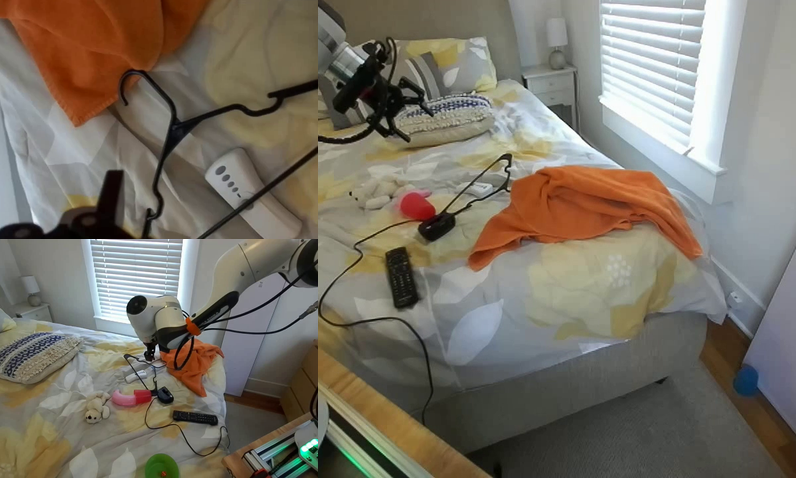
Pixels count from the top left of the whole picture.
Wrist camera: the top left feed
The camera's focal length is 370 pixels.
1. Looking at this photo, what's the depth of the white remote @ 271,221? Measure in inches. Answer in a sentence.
The white remote @ 271,221 appears at a camera distance of 17.0 inches.
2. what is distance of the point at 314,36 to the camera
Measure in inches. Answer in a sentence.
Seen from the camera, the point at 314,36 lies at a depth of 14.6 inches.
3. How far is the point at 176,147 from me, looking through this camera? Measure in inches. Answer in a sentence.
From the look of it, the point at 176,147 is 19.4 inches from the camera.
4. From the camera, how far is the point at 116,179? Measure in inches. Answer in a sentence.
The range from the camera to the point at 116,179 is 5.6 inches.
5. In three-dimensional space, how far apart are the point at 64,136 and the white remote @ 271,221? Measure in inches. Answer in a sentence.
The white remote @ 271,221 lies at a distance from the point at 64,136 of about 12.1 inches.
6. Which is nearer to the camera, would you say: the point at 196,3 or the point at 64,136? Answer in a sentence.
Depth-wise, of the point at 196,3 and the point at 64,136, the nearer is the point at 196,3.
